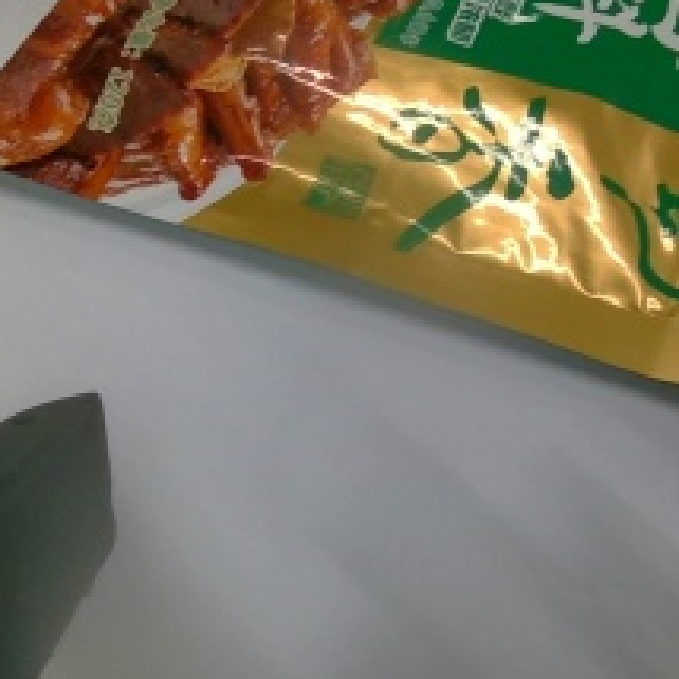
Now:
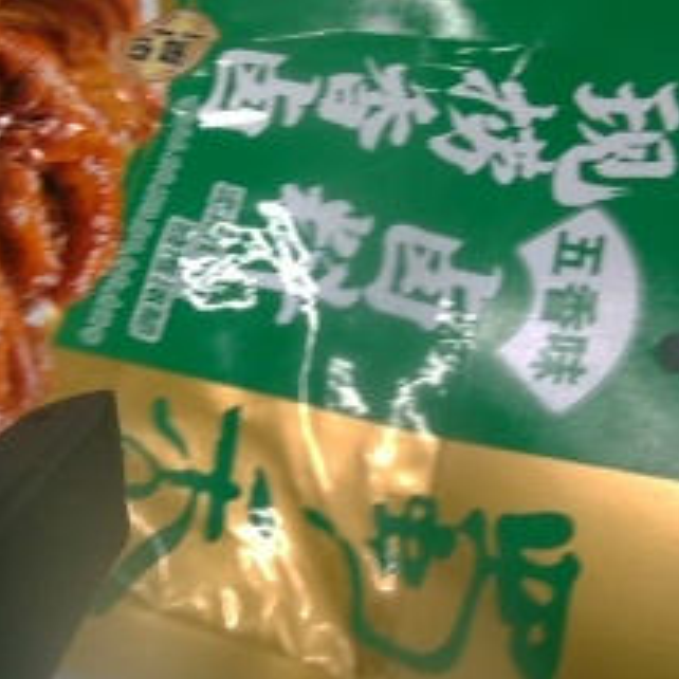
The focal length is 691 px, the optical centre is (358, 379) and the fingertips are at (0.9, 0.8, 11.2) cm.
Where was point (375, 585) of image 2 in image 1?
[660, 241]
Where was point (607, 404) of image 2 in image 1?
out of view
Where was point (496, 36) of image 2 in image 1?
out of view
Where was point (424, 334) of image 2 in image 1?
out of view
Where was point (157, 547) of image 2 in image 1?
[464, 199]
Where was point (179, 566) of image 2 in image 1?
[480, 218]
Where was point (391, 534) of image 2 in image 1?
[672, 208]
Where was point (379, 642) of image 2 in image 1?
[662, 285]
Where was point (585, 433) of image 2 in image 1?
out of view
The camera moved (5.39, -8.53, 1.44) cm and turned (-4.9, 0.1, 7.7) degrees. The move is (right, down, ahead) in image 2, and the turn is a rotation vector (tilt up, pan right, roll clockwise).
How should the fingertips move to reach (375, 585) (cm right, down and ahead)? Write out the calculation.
In image 1: (660, 241)
Lens distortion: small
Without the rotation = (660, 241) rotated by (4.9, -0.1, -7.7) degrees = (640, 138)
Shift in y = 138 - 585 = -447 px
Pixels from centre = 138 - 379 = -241 px
Depth = (focal length * move down - pixels from centre * move ahead) / shift = (691 * (-8.53) - (-241) * 1.44) / (-447) = (-5894.23 - (-347.04)) / (-447) = -5547.19 / (-447) = 12.4 cm
Right of the camera = (x - centre x) * depth / focal length = (375 - 358) * 12.4 / 691 = 0.3 cm
Down from the camera = (y - centre y) * depth / focal length = (585 - 379) * 12.4 / 691 = 3.7 cm
From the fingertips = (right, down, depth) - fingertips = (0.3, 3.7, 12.4) - (0.9, 0.8, 11.2) = (-0.6, 2.9, 1.2) cm
Between the fingers? no
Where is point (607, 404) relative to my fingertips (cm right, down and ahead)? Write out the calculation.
In image 1: out of view, so can't triangulate
Depth ≈ 12.3 cm
Right of the camera = (x - centre x) * depth / focal length = (607 - 358) * 12.3 / 691 = 4.4 cm
Down from the camera = (y - centre y) * depth / focal length = (404 - 379) * 12.3 / 691 = 0.4 cm
From the fingertips = (right, down, depth) - fingertips = (4.4, 0.4, 12.3) - (0.9, 0.8, 11.2) = (3.5, -0.4, 1.1) cm
Between the fingers? maybe
